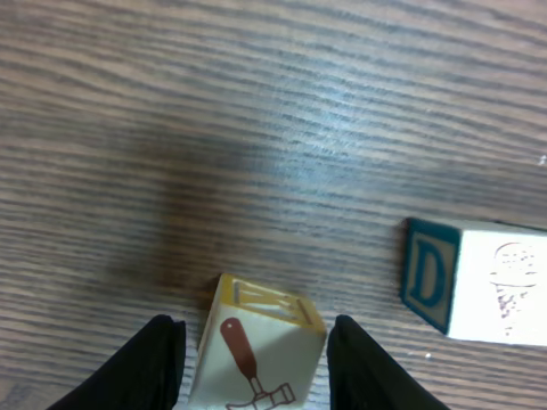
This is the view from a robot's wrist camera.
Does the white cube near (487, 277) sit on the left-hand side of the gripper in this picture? Nope.
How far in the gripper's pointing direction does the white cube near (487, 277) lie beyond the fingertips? 0.7 cm.
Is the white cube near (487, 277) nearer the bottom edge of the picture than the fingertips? Nope.
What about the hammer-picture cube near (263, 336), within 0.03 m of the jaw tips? Yep.
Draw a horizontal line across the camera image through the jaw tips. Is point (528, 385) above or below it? Below.
